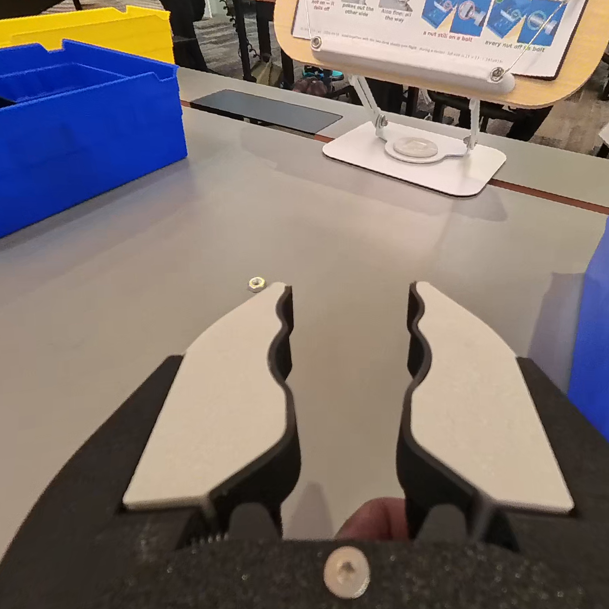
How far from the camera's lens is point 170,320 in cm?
30.4

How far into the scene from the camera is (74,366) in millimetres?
277

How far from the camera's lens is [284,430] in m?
0.073

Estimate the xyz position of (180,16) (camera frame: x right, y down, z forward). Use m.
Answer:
(-0.416, -1.012, 1.410)

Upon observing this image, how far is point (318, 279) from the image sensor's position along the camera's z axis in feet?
1.088

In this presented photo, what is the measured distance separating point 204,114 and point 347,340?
1.716 ft

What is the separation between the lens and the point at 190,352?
9.7 centimetres

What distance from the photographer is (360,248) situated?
36.1 centimetres

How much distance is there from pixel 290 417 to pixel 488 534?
0.136 ft

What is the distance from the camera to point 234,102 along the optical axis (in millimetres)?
682

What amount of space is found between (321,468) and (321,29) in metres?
0.439

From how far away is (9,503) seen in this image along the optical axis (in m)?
0.213

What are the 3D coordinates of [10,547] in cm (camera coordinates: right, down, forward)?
(-4.2, 3.6, 6.0)

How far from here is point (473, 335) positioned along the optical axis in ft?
0.309

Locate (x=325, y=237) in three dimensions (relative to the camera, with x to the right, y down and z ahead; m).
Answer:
(0.024, -0.067, 0.377)
